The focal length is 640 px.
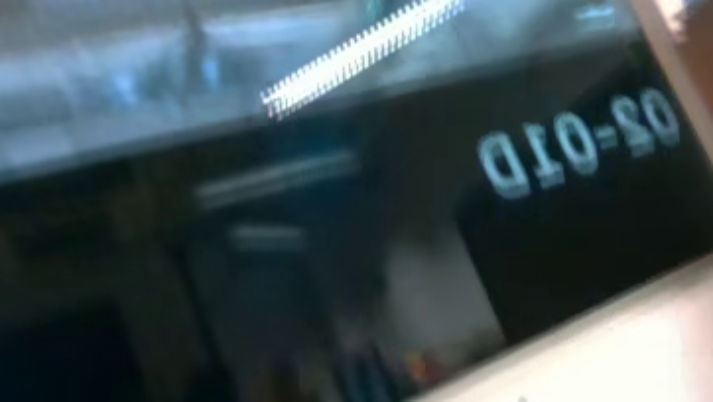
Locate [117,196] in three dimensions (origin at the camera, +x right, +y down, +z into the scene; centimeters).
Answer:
(-27.3, -0.4, 77.4)

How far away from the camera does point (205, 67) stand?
869 mm

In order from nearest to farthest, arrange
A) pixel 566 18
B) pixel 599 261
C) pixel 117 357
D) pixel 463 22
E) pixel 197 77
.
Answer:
pixel 117 357 < pixel 197 77 < pixel 599 261 < pixel 463 22 < pixel 566 18

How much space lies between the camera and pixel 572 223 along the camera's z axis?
3.083ft

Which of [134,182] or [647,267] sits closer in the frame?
[134,182]

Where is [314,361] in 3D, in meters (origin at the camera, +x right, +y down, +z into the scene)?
(-0.048, 0.191, 0.762)

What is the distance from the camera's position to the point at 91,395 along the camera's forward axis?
688mm

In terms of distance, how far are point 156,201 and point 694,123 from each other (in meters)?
0.905

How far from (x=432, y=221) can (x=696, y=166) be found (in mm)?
527

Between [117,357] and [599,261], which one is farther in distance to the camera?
[599,261]

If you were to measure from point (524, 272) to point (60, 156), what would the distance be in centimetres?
60.6

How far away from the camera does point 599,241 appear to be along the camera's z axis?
943 millimetres

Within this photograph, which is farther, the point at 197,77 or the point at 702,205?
the point at 702,205

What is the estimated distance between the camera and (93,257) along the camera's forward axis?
741 mm

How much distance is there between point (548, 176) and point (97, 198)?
620 mm

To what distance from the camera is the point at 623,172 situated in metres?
1.005

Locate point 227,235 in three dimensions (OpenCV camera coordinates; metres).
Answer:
(-0.152, 0.043, 0.791)

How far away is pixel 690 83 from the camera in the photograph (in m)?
1.096

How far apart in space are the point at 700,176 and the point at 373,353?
0.673m

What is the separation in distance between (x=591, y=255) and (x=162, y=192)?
23.83 inches

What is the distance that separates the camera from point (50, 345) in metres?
0.695

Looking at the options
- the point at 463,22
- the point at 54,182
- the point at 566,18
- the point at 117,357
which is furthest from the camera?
the point at 566,18

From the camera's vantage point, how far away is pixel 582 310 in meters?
0.889
